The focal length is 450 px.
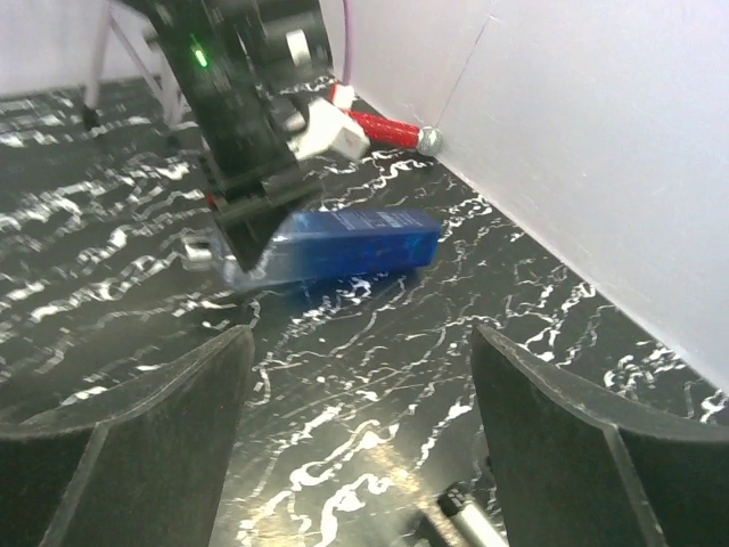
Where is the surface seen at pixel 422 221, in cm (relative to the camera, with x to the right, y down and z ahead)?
(7.3, -7.3, 57.8)

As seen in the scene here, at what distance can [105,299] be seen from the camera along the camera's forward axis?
468mm

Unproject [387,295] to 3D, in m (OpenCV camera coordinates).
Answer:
(0.029, 0.022, 0.571)

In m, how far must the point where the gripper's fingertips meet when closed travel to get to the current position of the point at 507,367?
0.052

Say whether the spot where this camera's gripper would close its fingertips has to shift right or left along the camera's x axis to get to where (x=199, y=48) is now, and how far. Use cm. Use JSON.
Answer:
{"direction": "left", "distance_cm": 11.2}

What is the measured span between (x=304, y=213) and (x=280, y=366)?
0.170 meters

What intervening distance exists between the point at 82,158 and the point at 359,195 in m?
0.379

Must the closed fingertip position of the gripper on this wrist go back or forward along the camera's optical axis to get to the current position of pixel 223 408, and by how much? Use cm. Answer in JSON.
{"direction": "back", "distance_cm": 2.9}

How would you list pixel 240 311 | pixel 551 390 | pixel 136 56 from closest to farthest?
pixel 551 390, pixel 240 311, pixel 136 56

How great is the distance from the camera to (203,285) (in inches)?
20.11

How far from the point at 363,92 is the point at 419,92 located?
5.40 inches

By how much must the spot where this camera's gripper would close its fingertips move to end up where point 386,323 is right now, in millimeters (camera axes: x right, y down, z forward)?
(28, 35, 395)

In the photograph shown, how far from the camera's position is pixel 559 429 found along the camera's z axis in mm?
84

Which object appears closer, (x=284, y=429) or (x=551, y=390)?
(x=551, y=390)

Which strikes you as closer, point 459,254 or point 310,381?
point 310,381

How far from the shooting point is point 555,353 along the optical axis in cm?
58.5

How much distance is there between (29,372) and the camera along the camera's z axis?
0.404 metres

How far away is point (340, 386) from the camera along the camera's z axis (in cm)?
47.4

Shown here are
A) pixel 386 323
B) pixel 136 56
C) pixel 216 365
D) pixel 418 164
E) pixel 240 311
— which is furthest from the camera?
pixel 418 164

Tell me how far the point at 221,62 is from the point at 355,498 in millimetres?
380

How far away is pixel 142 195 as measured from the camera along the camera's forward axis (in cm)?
57.3

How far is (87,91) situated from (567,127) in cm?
67.1

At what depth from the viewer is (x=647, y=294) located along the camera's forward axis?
0.647 meters

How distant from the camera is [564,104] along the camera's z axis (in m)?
0.627

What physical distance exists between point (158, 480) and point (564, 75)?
693mm

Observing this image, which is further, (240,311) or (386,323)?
(386,323)

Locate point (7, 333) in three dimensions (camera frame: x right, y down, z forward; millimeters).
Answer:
(-341, 53, 420)
